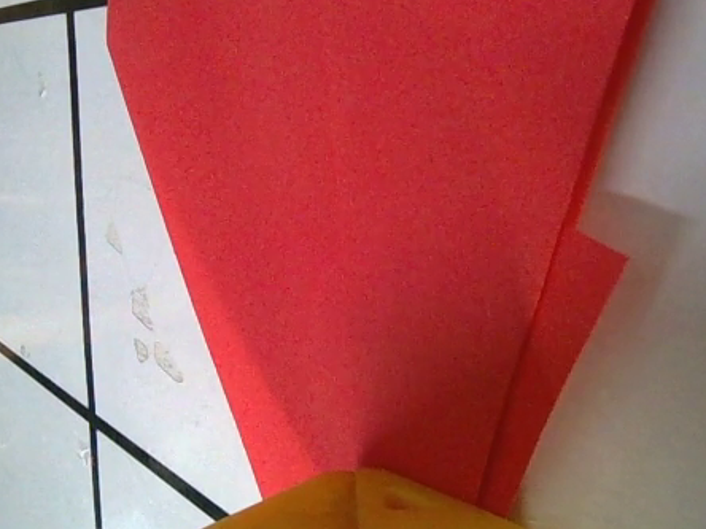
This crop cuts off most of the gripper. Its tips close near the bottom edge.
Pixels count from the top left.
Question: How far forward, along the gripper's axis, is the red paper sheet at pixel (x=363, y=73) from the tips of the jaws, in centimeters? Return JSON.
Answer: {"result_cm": 2}

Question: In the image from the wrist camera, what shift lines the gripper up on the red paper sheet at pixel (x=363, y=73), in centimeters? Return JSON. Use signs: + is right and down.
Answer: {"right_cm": 0, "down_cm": -6}

